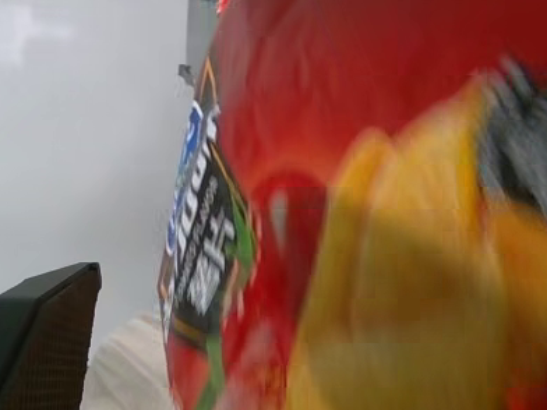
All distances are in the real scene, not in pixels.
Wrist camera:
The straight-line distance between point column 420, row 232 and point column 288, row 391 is 1.4 inches.
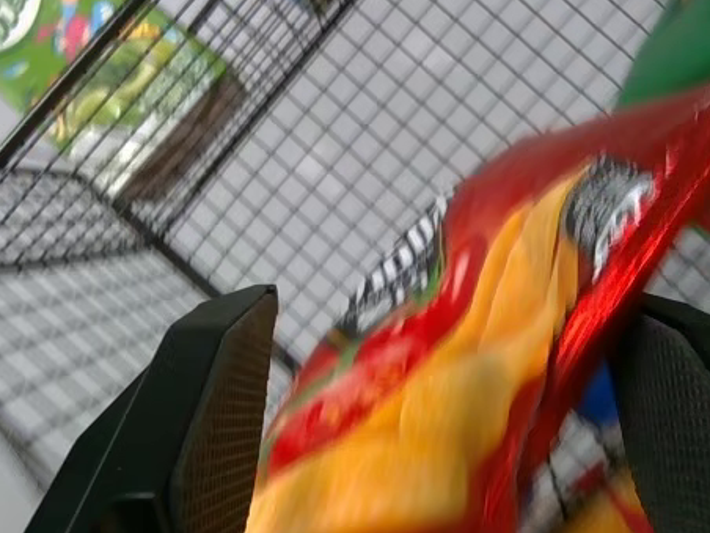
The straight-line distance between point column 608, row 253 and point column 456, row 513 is 1.7 inches.
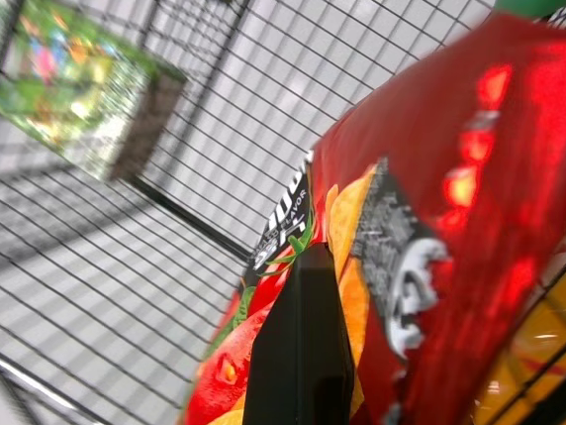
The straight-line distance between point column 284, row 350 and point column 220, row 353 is 2.3 inches.
